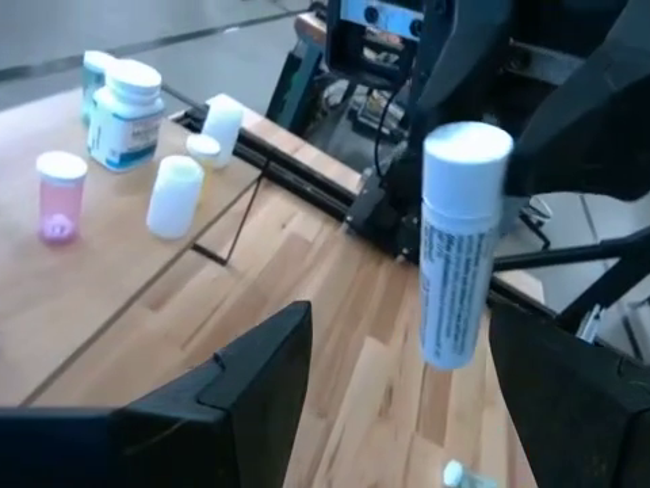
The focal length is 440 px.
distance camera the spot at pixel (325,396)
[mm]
492 millimeters

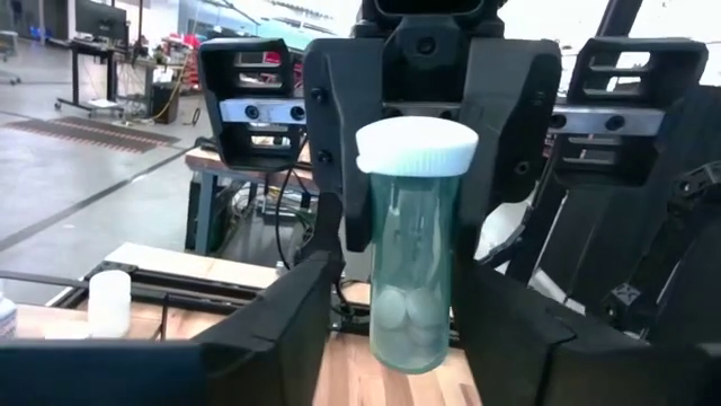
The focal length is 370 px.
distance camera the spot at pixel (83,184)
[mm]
2891 millimeters

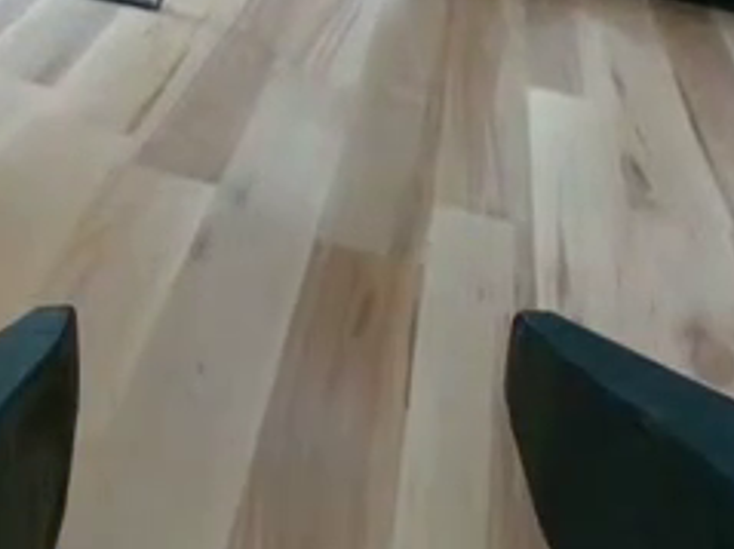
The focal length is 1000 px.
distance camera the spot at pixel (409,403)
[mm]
335 millimeters

